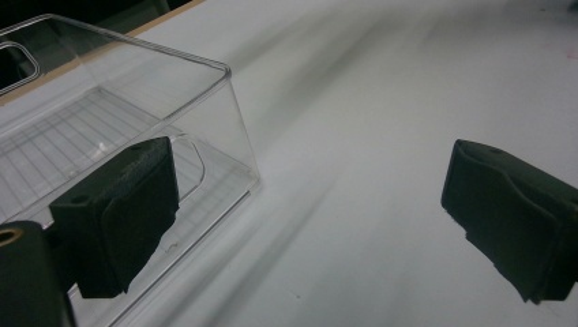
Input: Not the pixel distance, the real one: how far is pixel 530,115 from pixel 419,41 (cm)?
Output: Close to 13.2 centimeters.
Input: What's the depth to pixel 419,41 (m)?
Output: It's roughly 0.290 meters from the lens.
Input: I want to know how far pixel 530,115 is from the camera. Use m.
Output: Close to 0.197 meters.
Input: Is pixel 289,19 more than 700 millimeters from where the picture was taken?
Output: No.
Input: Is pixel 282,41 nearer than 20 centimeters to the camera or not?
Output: No.
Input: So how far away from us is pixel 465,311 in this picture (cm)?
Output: The camera is 12.2 centimeters from pixel 465,311.
